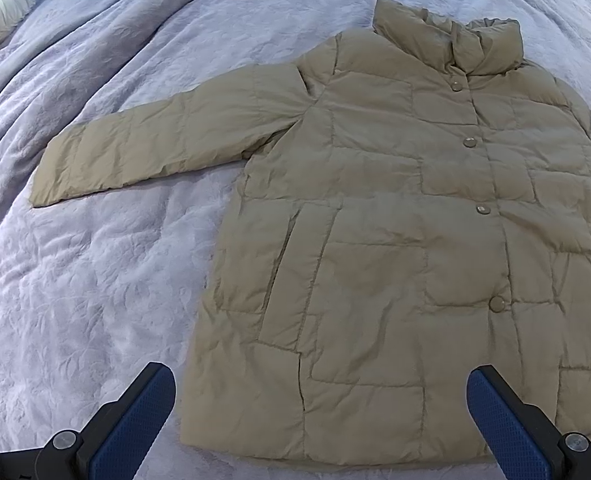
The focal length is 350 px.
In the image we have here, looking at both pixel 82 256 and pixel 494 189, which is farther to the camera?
pixel 82 256

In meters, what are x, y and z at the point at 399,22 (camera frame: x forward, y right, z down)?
(0.412, 0.140, -0.310)

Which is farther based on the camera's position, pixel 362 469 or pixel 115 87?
pixel 115 87

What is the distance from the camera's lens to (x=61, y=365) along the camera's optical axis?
1.081 ft

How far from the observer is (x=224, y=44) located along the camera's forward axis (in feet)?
1.75

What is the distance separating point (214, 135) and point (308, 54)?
0.583ft

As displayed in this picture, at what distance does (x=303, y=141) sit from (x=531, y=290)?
0.29 metres

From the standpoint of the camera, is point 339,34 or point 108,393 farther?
point 339,34

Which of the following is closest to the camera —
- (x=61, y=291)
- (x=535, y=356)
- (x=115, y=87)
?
(x=535, y=356)

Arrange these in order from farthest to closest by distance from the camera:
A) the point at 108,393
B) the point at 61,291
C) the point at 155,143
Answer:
the point at 155,143
the point at 61,291
the point at 108,393

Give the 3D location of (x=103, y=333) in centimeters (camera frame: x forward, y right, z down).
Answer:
(34.4, -21.9, 10.1)

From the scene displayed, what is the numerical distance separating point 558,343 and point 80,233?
0.57 m

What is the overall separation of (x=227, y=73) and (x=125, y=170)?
7.78 inches

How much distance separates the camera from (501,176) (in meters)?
0.35

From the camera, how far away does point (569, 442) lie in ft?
0.18

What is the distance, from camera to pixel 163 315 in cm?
34.6

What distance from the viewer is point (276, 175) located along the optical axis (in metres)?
0.38

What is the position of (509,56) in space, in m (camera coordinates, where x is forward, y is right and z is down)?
(0.394, 0.308, -0.279)

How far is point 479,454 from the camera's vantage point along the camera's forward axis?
226mm

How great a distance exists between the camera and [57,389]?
31.7cm

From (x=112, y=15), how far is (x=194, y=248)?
682mm

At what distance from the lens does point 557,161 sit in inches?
13.60

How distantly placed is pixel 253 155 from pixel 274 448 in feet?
1.01
